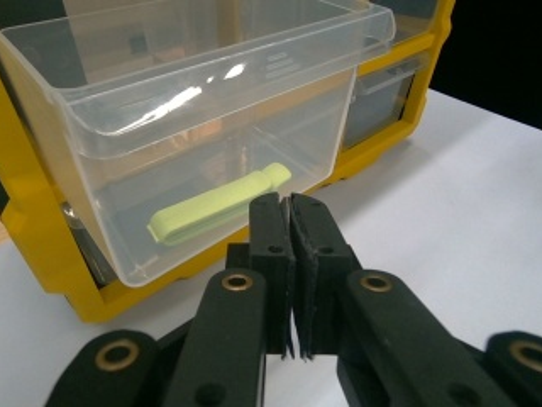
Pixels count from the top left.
### What distance separates the pale green clip located at <219, 204> from the camera?
A. 2.9 inches
B. 11.4 inches
C. 5.7 inches
D. 22.6 inches
C

### Say the depth of the point at <368, 370>.
A. 4.0 inches
B. 1.2 inches
C. 1.8 inches
D. 2.7 inches
D

### What is the direct line distance between the pale green clip located at <219, 204> and the point at <368, 370>?
A. 3.6 inches
B. 1.9 inches
A

### Are the camera and the point at <515, 131> separated by more than 8 inches?
A. No
B. Yes
B

